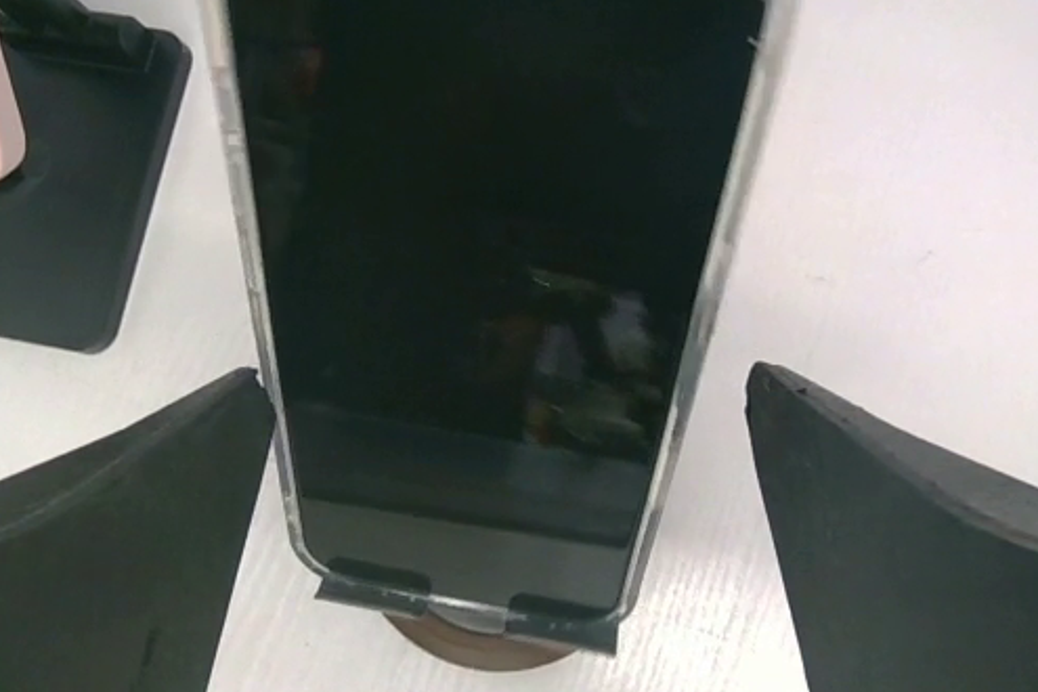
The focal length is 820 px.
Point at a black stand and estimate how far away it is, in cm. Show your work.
Position in the image: (26, 258)
Edge pixels: (25, 340), (76, 0)
Span in pixels = √((76 - 25)² + (340 - 0)²) = 344 px
Real span ≈ 11.1 cm
Distance from the camera = focal length · real span / span in pixels = 820 · 11.1 / 344 = 26.5 cm
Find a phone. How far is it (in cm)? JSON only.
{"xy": [493, 101], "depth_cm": 10.2}
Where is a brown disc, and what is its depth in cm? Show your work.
Position in the image: (474, 651)
Edge pixels: (397, 628), (543, 664)
Span in pixels = √((543 - 397)² + (664 - 628)²) = 150 px
Real span ≈ 4.5 cm
Distance from the camera = focal length · real span / span in pixels = 820 · 4.5 / 150 = 24.6 cm
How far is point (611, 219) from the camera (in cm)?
11.1
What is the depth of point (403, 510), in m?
0.158
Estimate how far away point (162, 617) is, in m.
0.106
